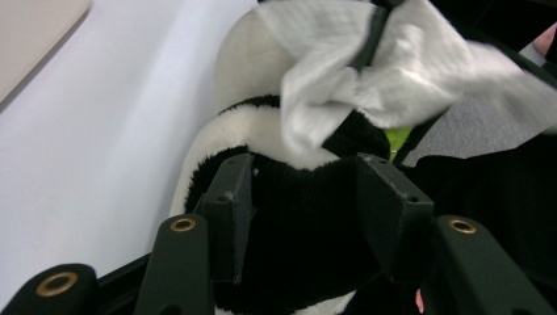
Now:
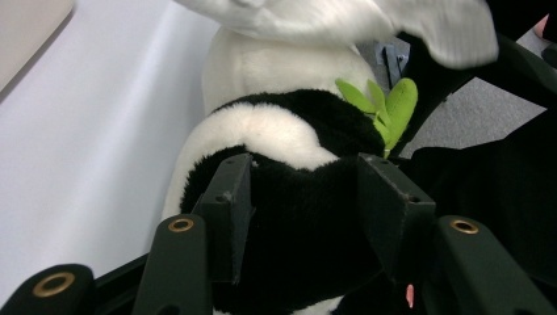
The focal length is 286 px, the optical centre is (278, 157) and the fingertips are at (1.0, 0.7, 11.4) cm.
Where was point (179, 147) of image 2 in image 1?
[186, 148]
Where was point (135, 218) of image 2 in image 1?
[140, 217]
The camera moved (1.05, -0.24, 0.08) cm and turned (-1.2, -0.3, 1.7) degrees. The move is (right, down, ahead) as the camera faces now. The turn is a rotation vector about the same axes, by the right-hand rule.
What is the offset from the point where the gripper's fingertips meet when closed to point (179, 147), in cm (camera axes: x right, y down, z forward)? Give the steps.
Same point in image 1: (186, 148)
Lens distortion: small
Without the rotation = (186, 148) rotated by (1.2, 0.3, -1.7) degrees = (187, 145)
Parallax in x = 187 − 179 = 8 px, too small to triangulate
Depth by eye ≈ 24.9 cm
Right of the camera = (x − centre x) × depth ÷ focal length = (179 − 278) × 24.9 ÷ 286 = -8.6 cm
Down from the camera = (y − centre y) × depth ÷ focal length = (147 − 157) × 24.9 ÷ 286 = -0.9 cm
From the fingertips = (right, down, depth) − fingertips = (-8.6, -0.9, 24.9) − (1.0, 0.7, 11.4) = (-9.6, -1.6, 13.5) cm
Would the fingertips close on that exact spot? no
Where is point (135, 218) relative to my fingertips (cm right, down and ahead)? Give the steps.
Same point in image 1: (140, 217)
Lens distortion: small
Without the rotation = (140, 217) rotated by (1.2, 0.3, -1.7) degrees = (144, 215)
Parallax in x = 144 − 135 = 9 px, too small to triangulate
Depth by eye ≈ 21.5 cm
Right of the camera = (x − centre x) × depth ÷ focal length = (135 − 278) × 21.5 ÷ 286 = -10.8 cm
Down from the camera = (y − centre y) × depth ÷ focal length = (218 − 157) × 21.5 ÷ 286 = 4.6 cm
From the fingertips = (right, down, depth) − fingertips = (-10.8, 4.6, 21.5) − (1.0, 0.7, 11.4) = (-11.8, 3.9, 10.1) cm
Would the fingertips close on that exact spot? no
